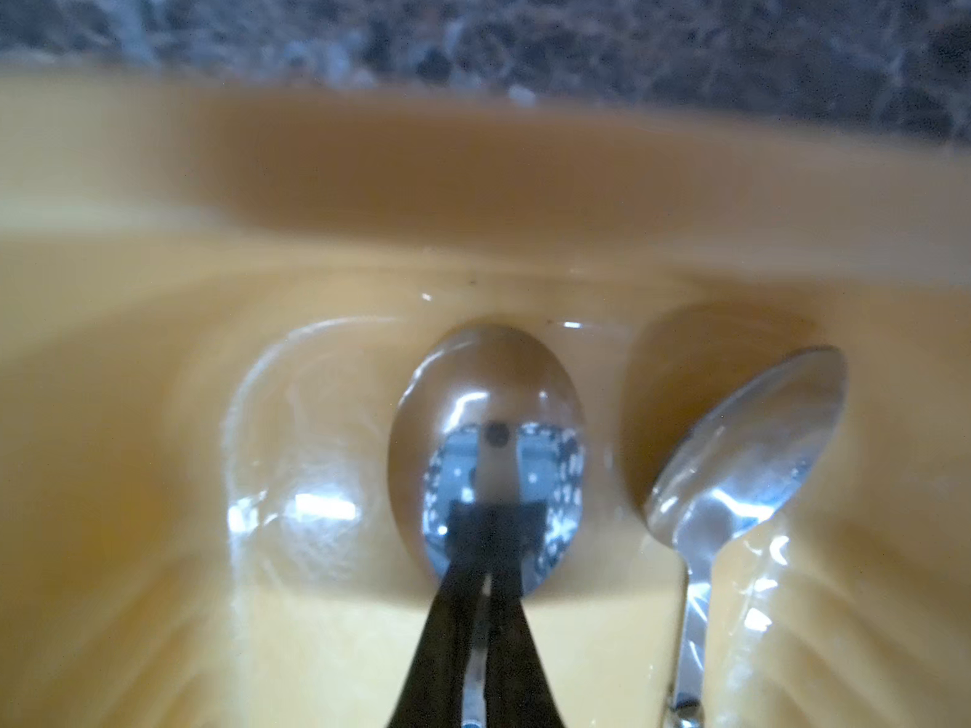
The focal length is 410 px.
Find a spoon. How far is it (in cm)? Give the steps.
Location: (486, 437)
Endpoints: (398, 526), (577, 526)
Span in the image = 577 − 398 = 179 px
Physical span ≈ 3.9 cm
Depth = focal length × physical span / span in the image = 410 × 3.9 / 179 = 8.9 cm
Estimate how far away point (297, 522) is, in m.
0.09
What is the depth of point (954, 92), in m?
0.08
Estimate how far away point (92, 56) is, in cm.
6.9
